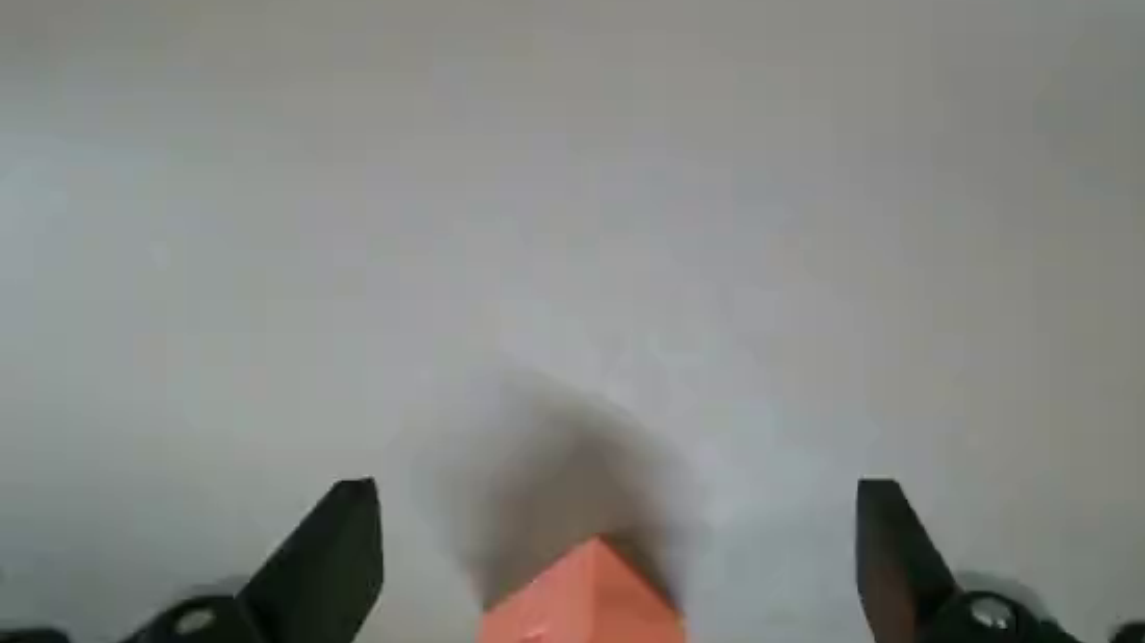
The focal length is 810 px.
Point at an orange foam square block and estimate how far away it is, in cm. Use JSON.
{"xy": [590, 604], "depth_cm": 29.8}
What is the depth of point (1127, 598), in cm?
36.8
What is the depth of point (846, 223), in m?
0.308
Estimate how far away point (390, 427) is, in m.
0.317
